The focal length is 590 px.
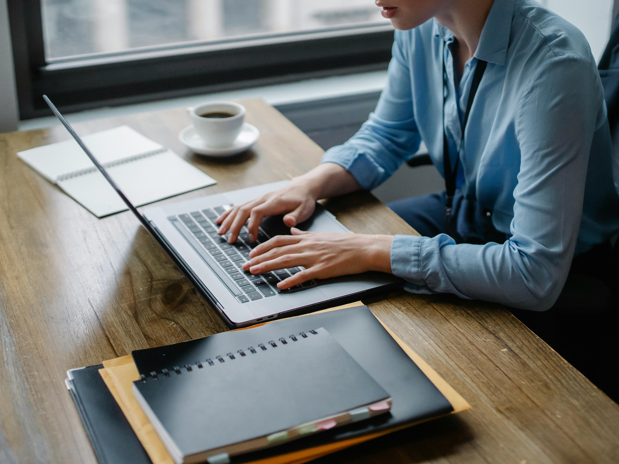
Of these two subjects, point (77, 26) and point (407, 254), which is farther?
point (77, 26)

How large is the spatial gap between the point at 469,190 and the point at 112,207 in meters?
0.67

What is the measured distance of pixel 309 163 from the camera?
1230 mm

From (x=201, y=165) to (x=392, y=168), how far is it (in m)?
0.40

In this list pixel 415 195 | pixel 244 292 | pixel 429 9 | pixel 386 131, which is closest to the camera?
pixel 244 292

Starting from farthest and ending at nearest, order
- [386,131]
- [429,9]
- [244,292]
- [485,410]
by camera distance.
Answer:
[386,131] > [429,9] > [244,292] > [485,410]

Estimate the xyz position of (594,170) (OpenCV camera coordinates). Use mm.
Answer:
(494, -107, 1015)

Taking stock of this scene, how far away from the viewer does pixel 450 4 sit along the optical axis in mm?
982

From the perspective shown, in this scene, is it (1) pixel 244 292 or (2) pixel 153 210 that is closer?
(1) pixel 244 292

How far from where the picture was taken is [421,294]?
0.84m

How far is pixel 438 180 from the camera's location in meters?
1.93

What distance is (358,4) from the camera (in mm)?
2028

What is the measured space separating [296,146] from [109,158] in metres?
0.39

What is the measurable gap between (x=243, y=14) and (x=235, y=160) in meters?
0.81

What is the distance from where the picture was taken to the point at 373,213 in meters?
1.06

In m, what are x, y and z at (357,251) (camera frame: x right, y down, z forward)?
(0.07, 0.03, 0.87)

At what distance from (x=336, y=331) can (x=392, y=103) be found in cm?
69

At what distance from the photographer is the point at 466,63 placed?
105 centimetres

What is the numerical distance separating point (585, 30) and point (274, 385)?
1577mm

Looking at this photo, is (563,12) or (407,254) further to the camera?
(563,12)

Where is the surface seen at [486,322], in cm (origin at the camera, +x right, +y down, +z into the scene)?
(23, 12, 78)

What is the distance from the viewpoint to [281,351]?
2.16 feet

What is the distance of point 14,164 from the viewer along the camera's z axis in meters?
1.20
